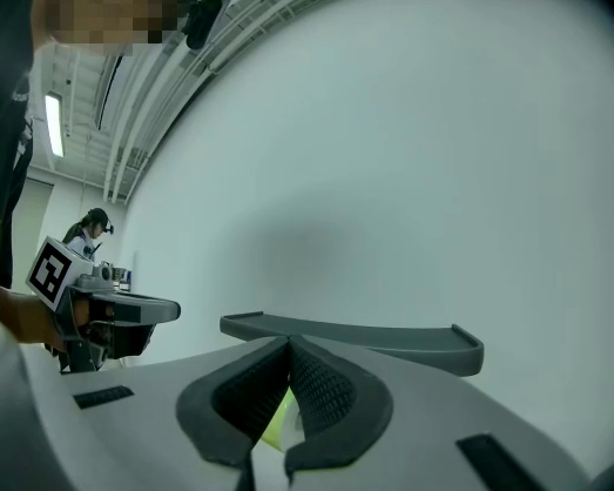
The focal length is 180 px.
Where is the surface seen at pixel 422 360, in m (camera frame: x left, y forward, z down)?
(-0.095, 0.116, 0.092)

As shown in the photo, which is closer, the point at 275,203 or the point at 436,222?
the point at 436,222

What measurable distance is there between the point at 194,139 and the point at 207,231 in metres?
0.661

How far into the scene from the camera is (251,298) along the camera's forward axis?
31.9 cm

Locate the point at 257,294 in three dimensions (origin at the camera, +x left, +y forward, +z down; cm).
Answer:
(9.1, 31.4, 9.1)

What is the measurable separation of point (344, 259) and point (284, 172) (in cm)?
21.1

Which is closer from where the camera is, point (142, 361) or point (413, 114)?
point (413, 114)

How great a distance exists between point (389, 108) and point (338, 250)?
0.852 feet

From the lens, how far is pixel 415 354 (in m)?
0.120

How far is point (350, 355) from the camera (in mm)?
76

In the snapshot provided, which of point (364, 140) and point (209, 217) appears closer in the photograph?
point (364, 140)

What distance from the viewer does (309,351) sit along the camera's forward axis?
8.1 cm

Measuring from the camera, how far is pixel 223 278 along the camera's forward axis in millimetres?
375

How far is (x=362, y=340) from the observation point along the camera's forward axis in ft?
0.485

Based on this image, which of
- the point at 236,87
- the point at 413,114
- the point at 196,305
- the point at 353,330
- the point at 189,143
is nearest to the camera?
the point at 353,330

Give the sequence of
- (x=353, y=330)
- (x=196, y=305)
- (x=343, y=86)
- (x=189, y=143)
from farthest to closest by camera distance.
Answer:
(x=189, y=143)
(x=196, y=305)
(x=343, y=86)
(x=353, y=330)

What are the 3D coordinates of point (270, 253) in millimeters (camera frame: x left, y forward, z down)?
(66, 315, 14)

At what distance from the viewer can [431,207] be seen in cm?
20.0

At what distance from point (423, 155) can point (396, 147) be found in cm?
4.2

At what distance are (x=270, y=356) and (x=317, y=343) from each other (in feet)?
0.089

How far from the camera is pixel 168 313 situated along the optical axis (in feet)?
0.544

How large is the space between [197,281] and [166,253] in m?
0.354

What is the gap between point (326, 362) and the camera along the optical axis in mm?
69
